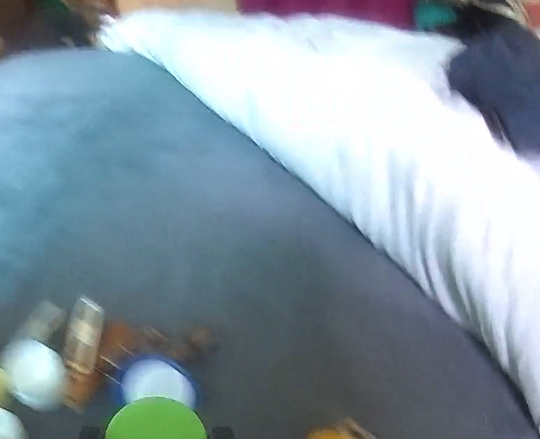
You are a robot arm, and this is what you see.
Can you tell how far pixel (47,435) is from the camera, in inches? A rough figure will do. Digits only.
7
Compute the depth of pixel (247,26) in camera coordinates. Measure in inches. A rough figure will do. Digits only.
27
What's nearer the camera in this picture, pixel (466,437) or the white duvet at (437,191)?
pixel (466,437)
Could you estimate how far pixel (246,156) is from the camera, in inches? A rough figure will do. Digits only.
18
At what distance from the camera does pixel (224,96) appear, in inches? A rough figure will do. Digits only.
19
